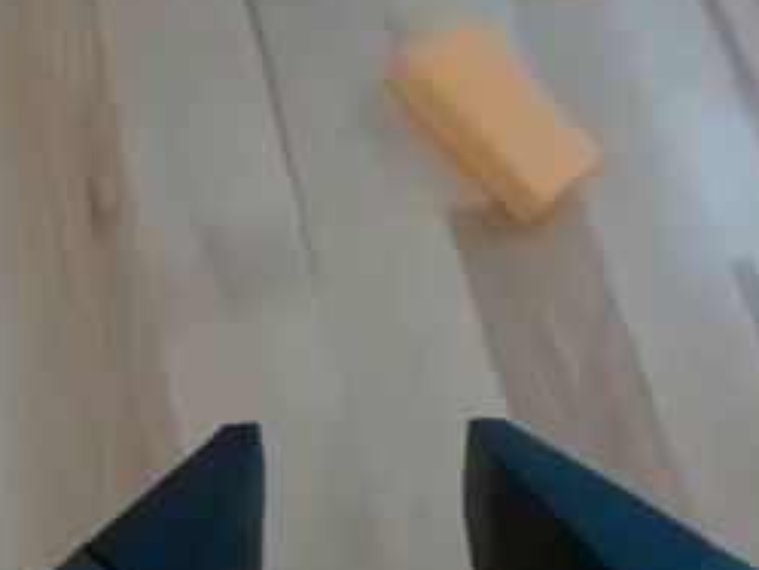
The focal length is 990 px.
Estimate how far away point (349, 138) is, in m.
0.283
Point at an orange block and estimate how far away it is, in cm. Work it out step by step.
Position in the image: (528, 153)
Edges: (420, 38), (566, 193)
Size in the image = √((566 - 420)² + (193 - 38)²) = 213 px
True size ≈ 6.1 cm
Depth = focal length · true size / size in the image = 990 · 6.1 / 213 = 28.4 cm
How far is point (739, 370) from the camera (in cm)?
28.7
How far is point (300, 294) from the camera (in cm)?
25.9
